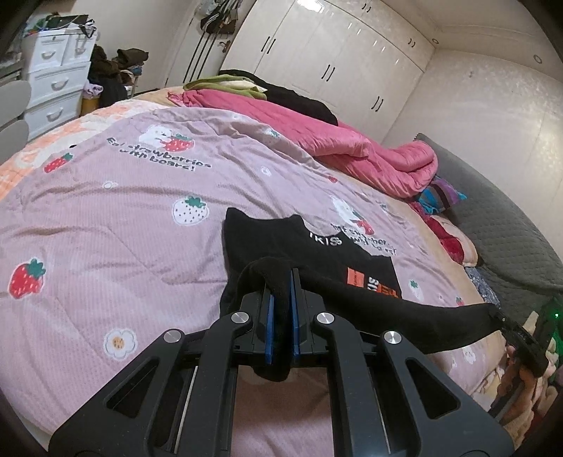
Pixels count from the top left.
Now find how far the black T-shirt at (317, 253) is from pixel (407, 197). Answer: about 131.1 cm
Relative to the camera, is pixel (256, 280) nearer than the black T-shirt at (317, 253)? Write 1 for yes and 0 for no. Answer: 1
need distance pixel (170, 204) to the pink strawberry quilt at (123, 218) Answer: about 8.6 cm
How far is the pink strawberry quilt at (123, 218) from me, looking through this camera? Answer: about 25.2 cm
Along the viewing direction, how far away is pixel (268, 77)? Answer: about 216.3 cm
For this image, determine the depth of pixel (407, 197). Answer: about 137.4 cm
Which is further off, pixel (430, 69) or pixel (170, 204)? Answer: pixel (430, 69)
